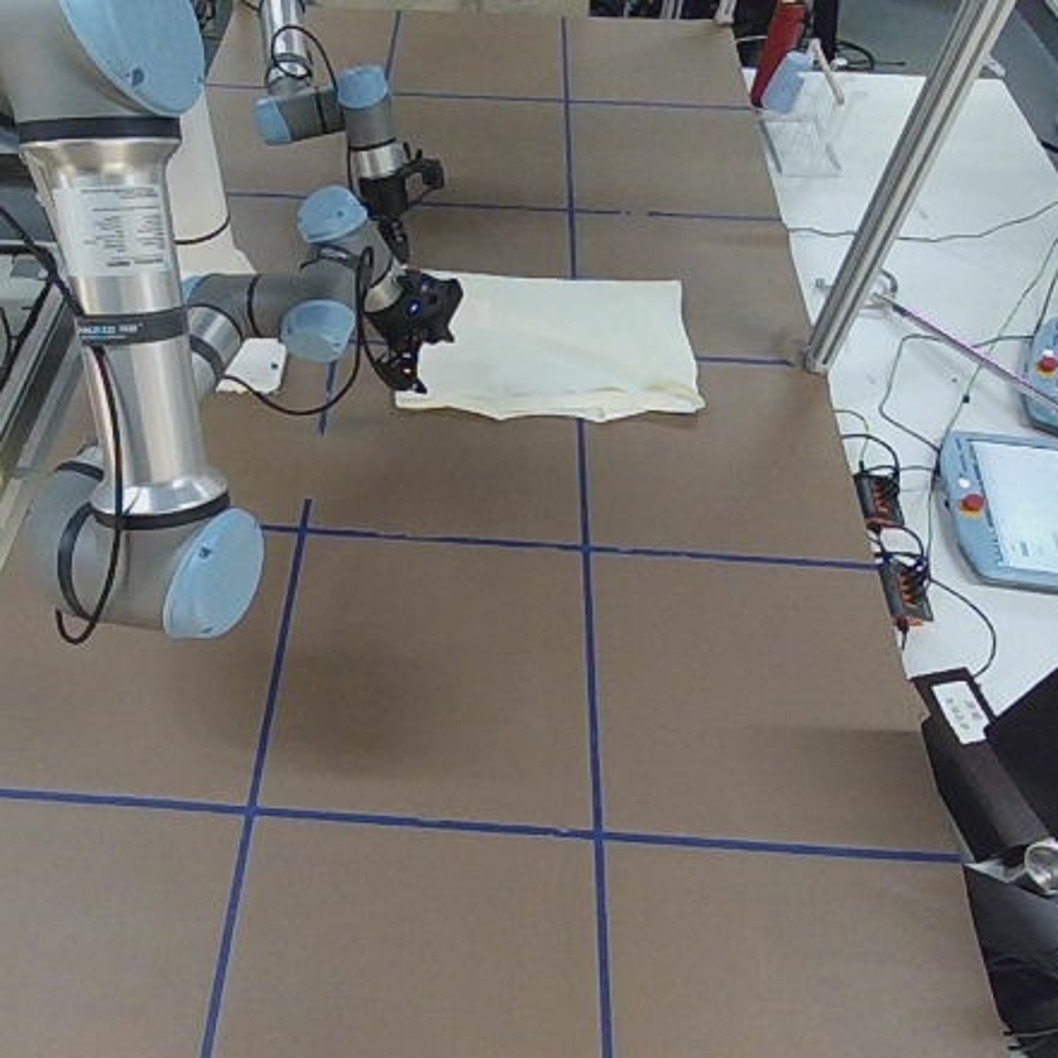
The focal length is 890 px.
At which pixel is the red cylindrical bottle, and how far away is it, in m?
(780, 39), 1.986 m
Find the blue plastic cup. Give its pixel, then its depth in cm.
(783, 82), 194.8 cm
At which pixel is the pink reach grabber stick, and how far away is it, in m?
(886, 298), 1.680 m
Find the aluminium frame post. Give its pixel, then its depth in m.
(965, 46), 1.021 m
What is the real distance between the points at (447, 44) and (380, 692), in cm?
167.4
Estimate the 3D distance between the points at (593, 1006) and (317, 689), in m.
0.472
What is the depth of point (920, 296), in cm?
171.7
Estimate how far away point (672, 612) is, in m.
1.182
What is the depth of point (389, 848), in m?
0.999
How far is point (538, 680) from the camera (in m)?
1.122
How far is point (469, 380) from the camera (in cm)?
142.4
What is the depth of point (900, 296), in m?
1.694
